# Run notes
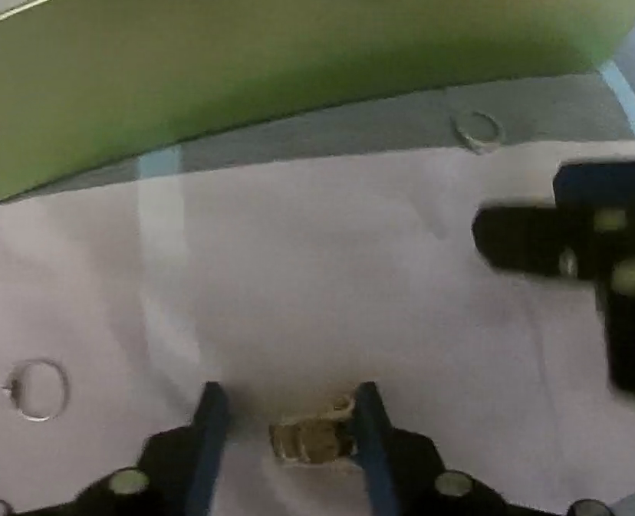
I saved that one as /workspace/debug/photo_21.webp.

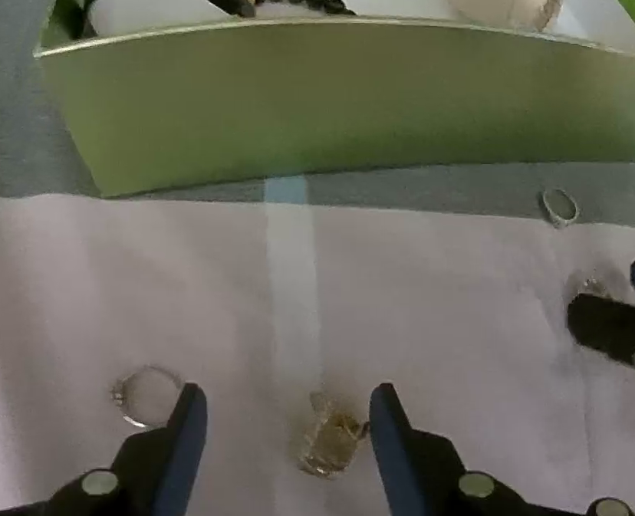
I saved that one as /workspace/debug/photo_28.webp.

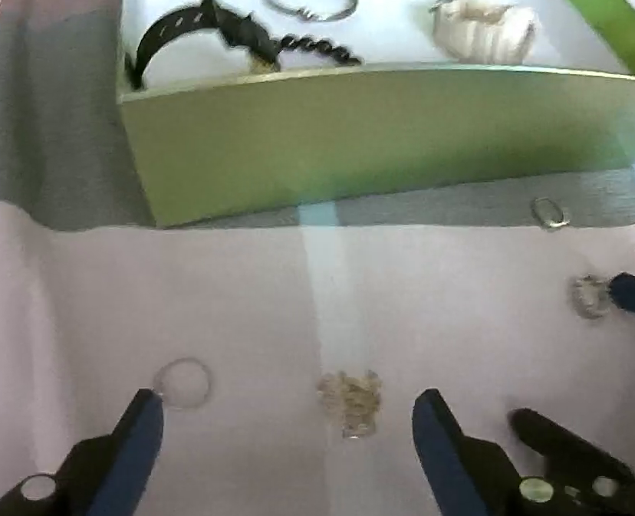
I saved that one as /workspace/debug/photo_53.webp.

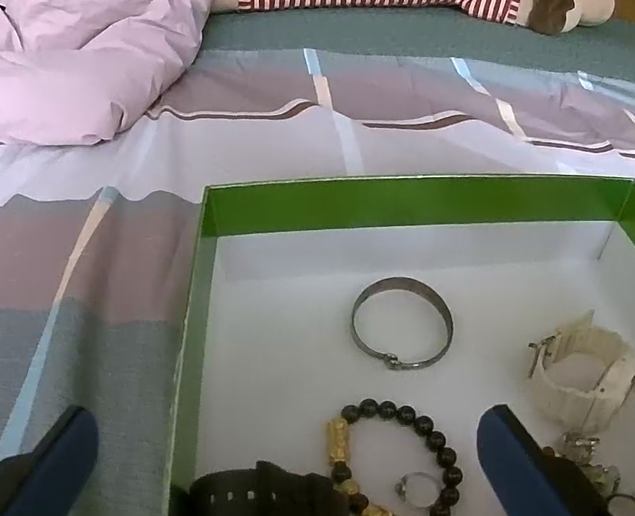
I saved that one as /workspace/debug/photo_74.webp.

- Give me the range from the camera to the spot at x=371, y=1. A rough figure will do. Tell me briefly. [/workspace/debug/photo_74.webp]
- 81 cm.
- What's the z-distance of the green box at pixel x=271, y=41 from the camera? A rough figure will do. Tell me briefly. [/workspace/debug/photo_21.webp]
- I'd say 12 cm.
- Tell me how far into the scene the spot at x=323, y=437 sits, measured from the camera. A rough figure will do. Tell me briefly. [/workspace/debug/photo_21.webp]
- Roughly 11 cm.
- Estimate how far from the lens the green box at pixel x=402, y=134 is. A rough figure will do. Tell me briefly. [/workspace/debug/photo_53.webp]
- 17 cm from the camera.
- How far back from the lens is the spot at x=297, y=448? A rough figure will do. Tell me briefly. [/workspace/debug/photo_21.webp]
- Estimated at 11 cm.
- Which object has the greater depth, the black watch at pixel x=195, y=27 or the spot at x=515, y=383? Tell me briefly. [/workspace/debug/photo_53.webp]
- It would be the spot at x=515, y=383.
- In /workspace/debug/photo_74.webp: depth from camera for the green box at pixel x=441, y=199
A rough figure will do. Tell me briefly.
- About 26 cm.
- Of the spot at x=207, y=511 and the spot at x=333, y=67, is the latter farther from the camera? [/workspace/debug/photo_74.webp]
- yep
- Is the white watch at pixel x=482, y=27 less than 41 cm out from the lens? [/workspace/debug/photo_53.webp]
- yep
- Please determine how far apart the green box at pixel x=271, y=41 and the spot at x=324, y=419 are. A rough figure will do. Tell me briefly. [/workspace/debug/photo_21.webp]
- Roughly 10 cm.
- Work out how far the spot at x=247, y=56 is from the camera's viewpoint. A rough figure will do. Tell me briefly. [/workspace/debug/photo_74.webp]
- It's 59 cm away.
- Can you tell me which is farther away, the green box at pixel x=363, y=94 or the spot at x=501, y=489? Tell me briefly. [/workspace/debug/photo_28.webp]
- The farther one is the green box at pixel x=363, y=94.
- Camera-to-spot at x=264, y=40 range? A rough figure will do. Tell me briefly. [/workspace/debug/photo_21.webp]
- It's 12 cm away.
